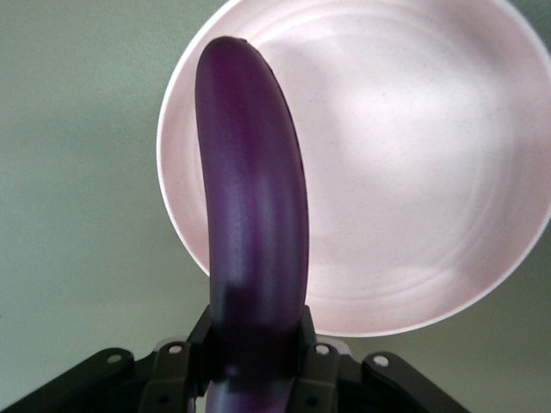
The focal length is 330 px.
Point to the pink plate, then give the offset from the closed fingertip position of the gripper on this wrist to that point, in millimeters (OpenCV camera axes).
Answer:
[405,172], offset (78, -82, 12)

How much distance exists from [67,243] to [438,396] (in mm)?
267

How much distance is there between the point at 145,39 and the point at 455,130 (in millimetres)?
169

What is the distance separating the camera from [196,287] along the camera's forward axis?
0.819 ft

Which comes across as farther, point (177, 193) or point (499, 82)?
point (177, 193)

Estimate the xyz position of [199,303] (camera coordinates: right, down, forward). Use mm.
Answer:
(-61, 72, 256)

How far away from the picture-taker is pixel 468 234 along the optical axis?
177mm

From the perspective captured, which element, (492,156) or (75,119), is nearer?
(492,156)

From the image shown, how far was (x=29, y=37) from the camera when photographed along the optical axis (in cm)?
19.4

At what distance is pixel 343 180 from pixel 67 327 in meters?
0.284

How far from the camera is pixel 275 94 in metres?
0.116

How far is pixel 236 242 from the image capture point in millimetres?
115

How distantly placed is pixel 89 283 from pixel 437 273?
0.853 feet

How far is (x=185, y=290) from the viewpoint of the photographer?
9.96 inches

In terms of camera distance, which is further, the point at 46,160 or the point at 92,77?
the point at 46,160

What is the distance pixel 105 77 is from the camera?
195 mm

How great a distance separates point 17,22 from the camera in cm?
19.2

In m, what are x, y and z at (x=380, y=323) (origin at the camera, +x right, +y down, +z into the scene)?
(0.062, 0.069, 0.202)

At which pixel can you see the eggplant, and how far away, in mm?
[254,198], 112 mm
